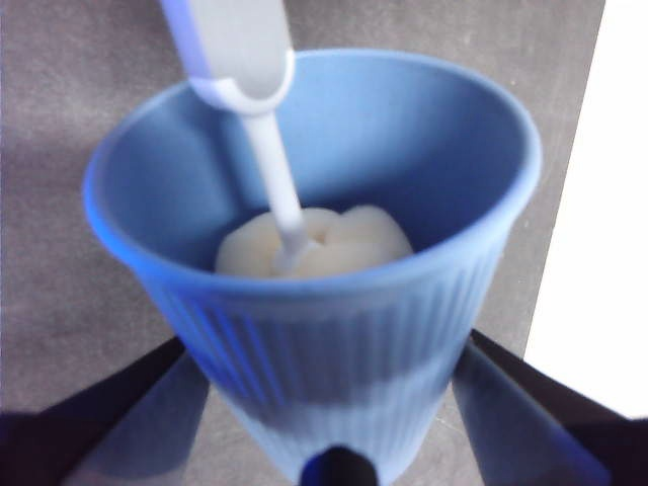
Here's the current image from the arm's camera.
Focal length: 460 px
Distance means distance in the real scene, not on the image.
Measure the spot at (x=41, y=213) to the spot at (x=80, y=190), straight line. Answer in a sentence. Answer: Taking depth into account, the spot at (x=41, y=213) and the spot at (x=80, y=190) are 16mm apart.
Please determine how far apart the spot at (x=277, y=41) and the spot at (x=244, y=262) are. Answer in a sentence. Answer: The straight-line distance between the spot at (x=277, y=41) and the spot at (x=244, y=262) is 55mm.
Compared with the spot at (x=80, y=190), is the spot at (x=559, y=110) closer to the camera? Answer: no
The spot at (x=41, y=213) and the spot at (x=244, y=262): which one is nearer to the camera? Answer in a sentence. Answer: Comparing how far the spot at (x=41, y=213) and the spot at (x=244, y=262) are from the camera, the nearer is the spot at (x=244, y=262).
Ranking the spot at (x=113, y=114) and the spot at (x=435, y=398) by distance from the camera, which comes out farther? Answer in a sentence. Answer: Ranking the spot at (x=113, y=114) and the spot at (x=435, y=398) by depth, the farther comes out as the spot at (x=113, y=114).
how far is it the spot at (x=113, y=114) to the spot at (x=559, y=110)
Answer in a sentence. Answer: A string stretched from the spot at (x=113, y=114) to the spot at (x=559, y=110) would measure 565mm.
